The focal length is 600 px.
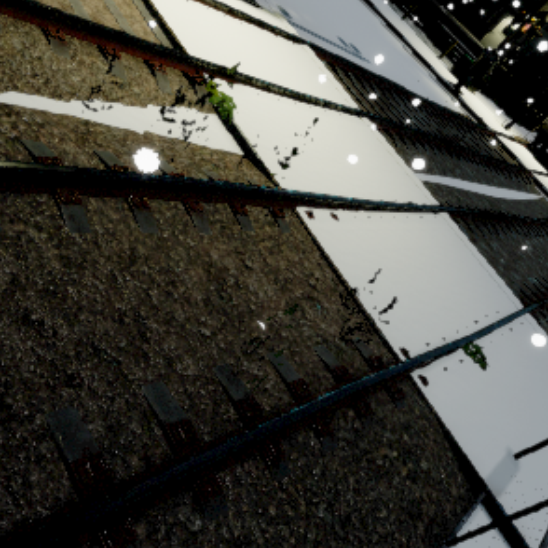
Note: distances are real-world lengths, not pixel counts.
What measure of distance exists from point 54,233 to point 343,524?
2.71m

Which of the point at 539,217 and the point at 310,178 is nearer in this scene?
the point at 310,178

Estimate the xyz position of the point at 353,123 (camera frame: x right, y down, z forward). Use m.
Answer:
(1.40, -2.77, 10.96)

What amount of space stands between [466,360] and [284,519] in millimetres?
4298

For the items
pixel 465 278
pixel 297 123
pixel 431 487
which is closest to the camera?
pixel 431 487

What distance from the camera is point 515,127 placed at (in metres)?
36.1

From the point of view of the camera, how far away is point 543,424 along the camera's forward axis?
7.99 meters

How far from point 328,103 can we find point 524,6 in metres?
38.1

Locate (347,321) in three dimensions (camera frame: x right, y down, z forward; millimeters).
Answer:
(681, 434, 6134)

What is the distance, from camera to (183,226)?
498 centimetres

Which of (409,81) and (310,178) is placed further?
(409,81)

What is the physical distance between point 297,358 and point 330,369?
0.37 meters

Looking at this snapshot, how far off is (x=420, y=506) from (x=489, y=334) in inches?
159

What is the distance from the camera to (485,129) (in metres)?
24.1

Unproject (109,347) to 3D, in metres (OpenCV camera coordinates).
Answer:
(-1.01, 0.44, 3.59)

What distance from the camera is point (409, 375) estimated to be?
623 cm

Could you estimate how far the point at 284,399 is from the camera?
15.0 ft

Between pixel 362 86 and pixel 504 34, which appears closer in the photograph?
pixel 362 86

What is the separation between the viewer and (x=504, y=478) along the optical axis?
6.32 meters

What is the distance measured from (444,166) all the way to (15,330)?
13614mm

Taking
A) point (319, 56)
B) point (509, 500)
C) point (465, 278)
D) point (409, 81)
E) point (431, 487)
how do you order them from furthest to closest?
point (409, 81), point (319, 56), point (465, 278), point (509, 500), point (431, 487)

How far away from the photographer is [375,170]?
32.8 feet

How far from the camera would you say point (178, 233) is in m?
4.85
